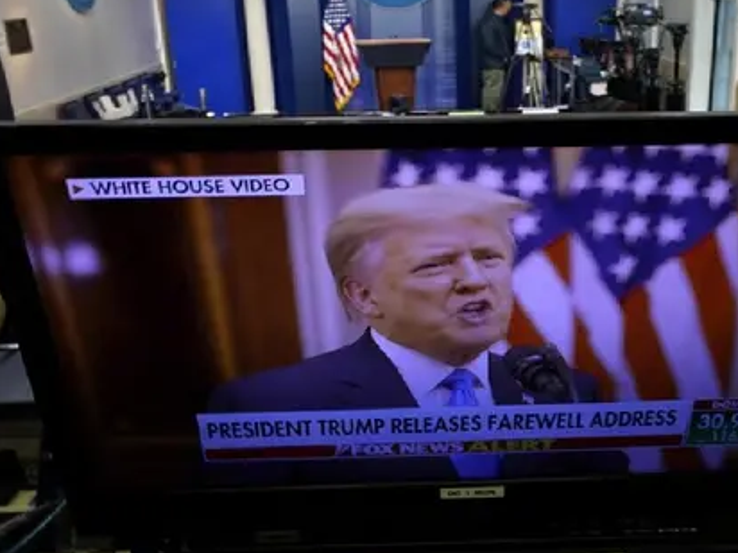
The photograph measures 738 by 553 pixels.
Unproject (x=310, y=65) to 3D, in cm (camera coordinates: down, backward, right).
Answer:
(-231, -980, -62)

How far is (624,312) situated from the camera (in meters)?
0.81

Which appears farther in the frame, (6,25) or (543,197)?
(6,25)

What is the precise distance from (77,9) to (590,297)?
7.02m

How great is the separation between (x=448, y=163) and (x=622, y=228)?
166 mm

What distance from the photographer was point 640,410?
34.1 inches

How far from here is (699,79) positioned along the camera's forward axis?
320 inches

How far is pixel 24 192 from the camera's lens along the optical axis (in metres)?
0.77

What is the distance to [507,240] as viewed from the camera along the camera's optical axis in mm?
780

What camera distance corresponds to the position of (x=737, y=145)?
0.72 metres

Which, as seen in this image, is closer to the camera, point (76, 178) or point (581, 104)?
point (76, 178)

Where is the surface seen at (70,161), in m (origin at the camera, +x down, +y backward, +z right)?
(-0.09, -0.75, -0.24)

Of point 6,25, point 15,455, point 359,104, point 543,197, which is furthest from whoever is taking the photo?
point 359,104

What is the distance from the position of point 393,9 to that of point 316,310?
9341 mm

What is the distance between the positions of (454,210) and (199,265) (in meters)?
0.23

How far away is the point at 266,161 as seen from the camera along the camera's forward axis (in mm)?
748

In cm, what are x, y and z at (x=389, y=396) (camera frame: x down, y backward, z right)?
(12, -87, 2)

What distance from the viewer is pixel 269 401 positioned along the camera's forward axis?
2.87 feet

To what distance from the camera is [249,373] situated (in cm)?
86

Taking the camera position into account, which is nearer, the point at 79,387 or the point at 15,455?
the point at 79,387

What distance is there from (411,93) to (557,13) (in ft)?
9.32

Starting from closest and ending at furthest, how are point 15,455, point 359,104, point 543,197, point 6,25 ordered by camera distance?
point 543,197 → point 15,455 → point 6,25 → point 359,104

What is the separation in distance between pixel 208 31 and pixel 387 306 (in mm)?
9442
